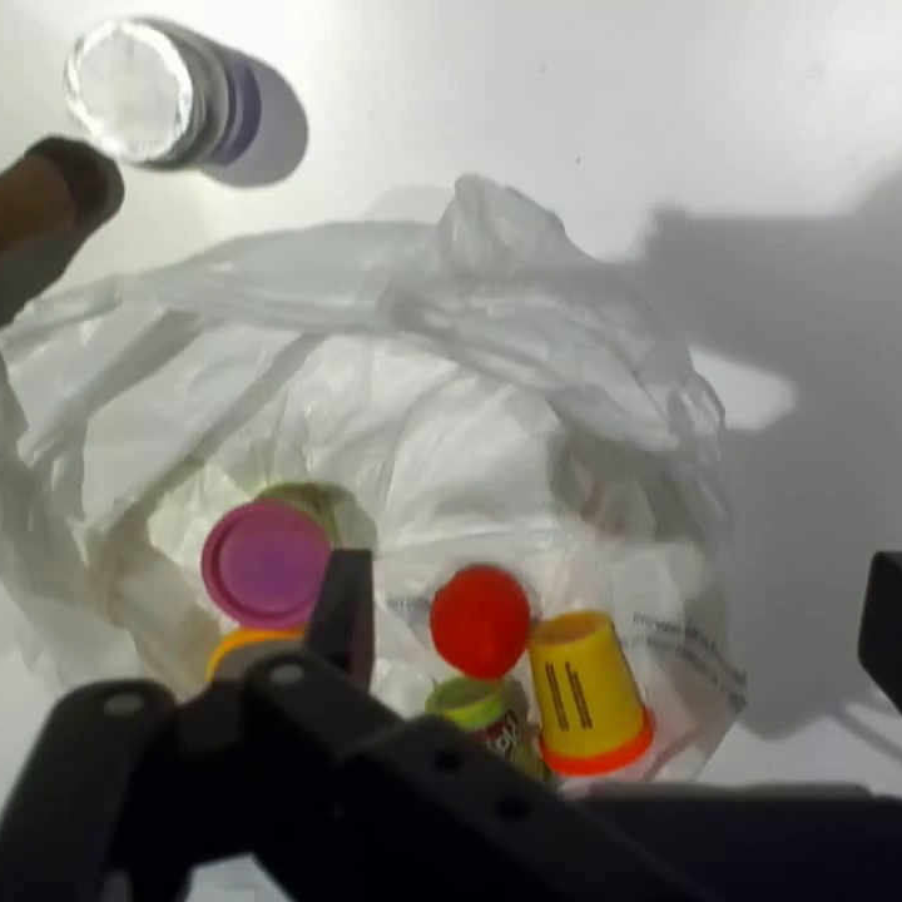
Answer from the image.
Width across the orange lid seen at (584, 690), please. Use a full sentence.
The orange lid seen at (584, 690) has a width of 4 cm.
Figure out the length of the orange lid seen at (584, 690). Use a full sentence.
The real-world length of the orange lid seen at (584, 690) comes to approximately 7 cm.
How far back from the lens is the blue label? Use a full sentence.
As far as I can tell, the blue label is 27 cm from the camera.
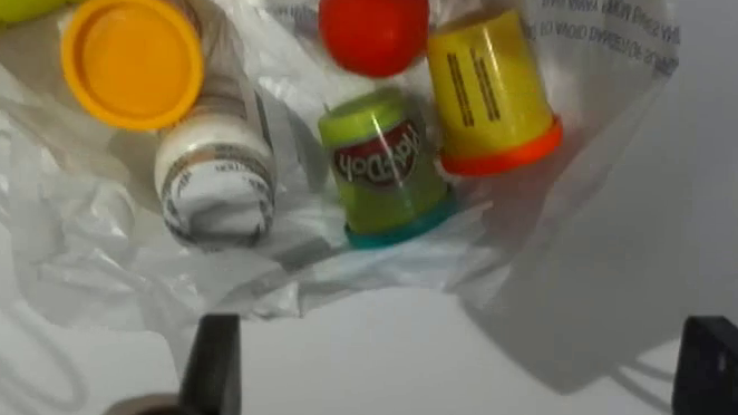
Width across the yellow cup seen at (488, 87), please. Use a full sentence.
The yellow cup seen at (488, 87) has a width of 4 cm.
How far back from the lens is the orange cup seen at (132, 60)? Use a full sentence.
As far as I can tell, the orange cup seen at (132, 60) is 30 cm from the camera.
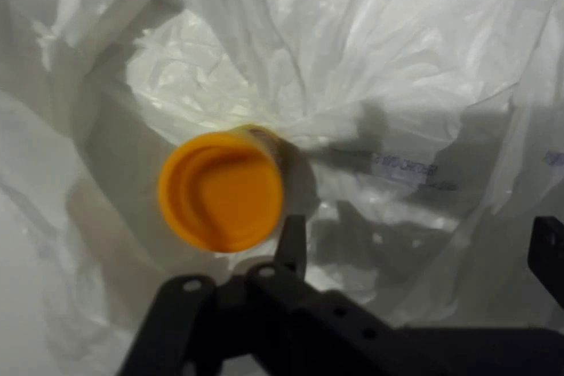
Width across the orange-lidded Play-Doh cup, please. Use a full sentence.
The orange-lidded Play-Doh cup has a width of 5 cm.
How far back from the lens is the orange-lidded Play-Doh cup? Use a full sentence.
As far as I can tell, the orange-lidded Play-Doh cup is 17 cm from the camera.
